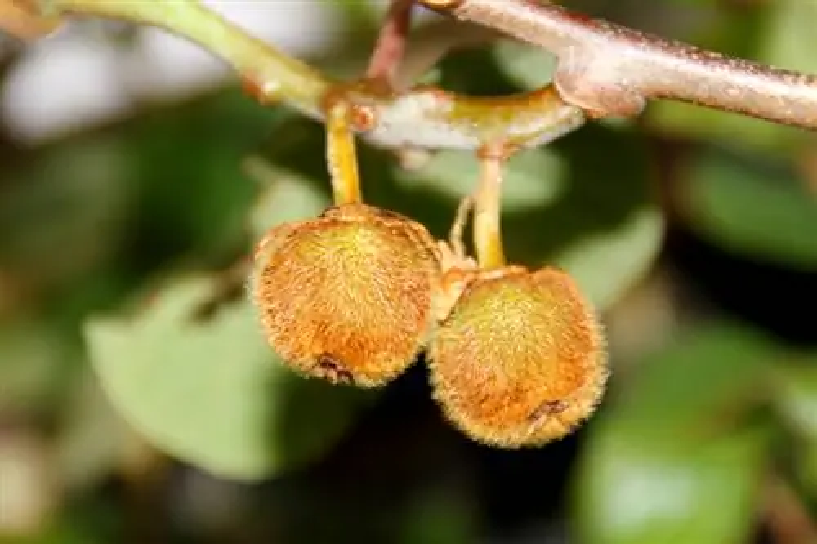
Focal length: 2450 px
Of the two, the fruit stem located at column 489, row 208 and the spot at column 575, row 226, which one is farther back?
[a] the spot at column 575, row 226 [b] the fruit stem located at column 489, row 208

a

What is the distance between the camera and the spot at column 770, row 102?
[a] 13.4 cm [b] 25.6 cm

b

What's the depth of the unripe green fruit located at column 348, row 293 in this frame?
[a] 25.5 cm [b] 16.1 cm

a

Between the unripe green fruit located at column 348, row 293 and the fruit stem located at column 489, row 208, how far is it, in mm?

22 mm.

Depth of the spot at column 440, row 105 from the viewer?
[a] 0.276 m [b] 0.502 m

a

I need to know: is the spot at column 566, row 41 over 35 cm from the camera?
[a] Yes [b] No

b

